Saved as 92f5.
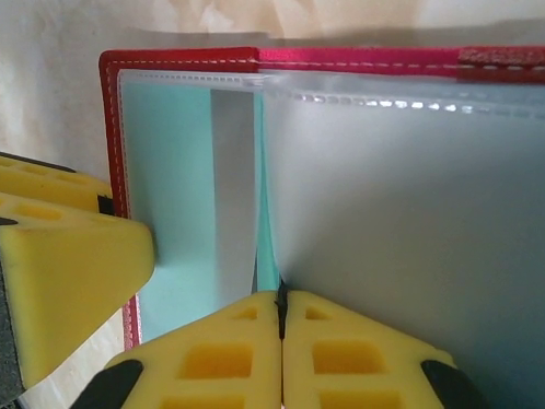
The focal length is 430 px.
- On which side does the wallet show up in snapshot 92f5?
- right
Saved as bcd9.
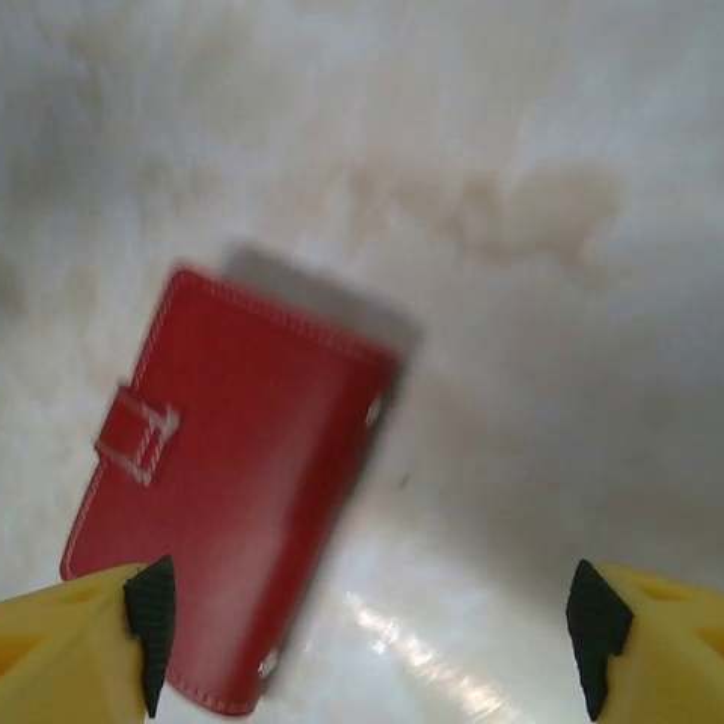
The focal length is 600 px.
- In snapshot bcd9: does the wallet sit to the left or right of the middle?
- left
